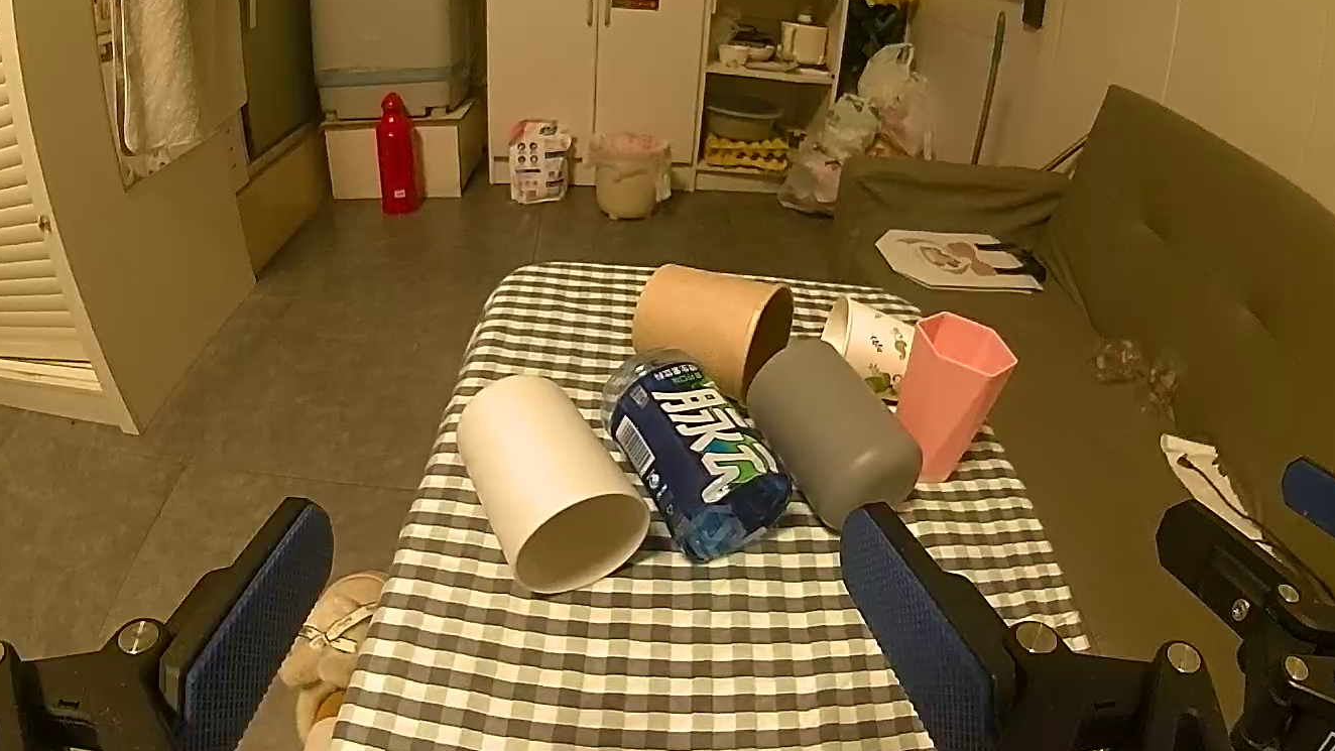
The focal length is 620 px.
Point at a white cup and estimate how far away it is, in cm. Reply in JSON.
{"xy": [551, 486], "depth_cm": 26.7}
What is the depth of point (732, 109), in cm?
201.4
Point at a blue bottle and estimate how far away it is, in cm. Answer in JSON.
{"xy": [698, 466], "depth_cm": 28.5}
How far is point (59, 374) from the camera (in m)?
0.989
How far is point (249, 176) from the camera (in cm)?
149.9
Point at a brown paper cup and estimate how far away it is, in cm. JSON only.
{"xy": [711, 323], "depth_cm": 38.2}
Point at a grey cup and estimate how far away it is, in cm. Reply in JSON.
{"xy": [832, 433], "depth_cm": 31.1}
